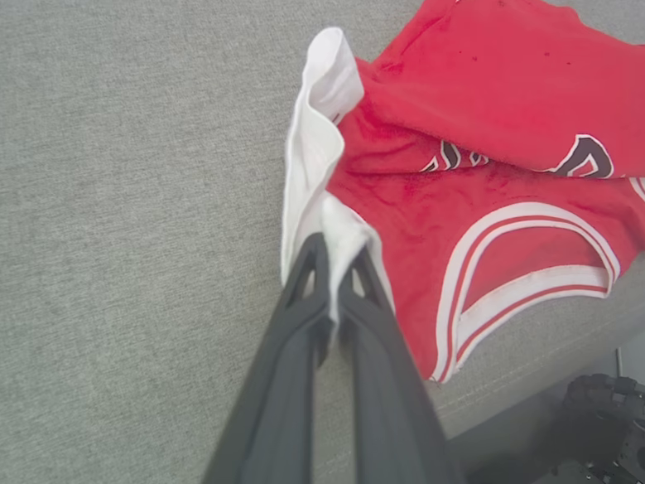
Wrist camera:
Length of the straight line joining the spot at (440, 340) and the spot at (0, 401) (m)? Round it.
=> Straight-line distance, the spot at (440, 340) to the spot at (0, 401): 0.22 m.
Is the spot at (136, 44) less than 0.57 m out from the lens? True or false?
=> true
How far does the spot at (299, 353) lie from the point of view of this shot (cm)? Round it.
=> From the viewpoint of this photo, the spot at (299, 353) is 7 cm away.
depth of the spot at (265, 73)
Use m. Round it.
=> Measured from the camera, the spot at (265, 73) is 0.26 m away.
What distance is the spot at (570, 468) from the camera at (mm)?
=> The range from the camera to the spot at (570, 468) is 455 mm.
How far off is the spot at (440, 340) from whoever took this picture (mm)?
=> Relative to the camera, the spot at (440, 340) sits at a depth of 231 mm.
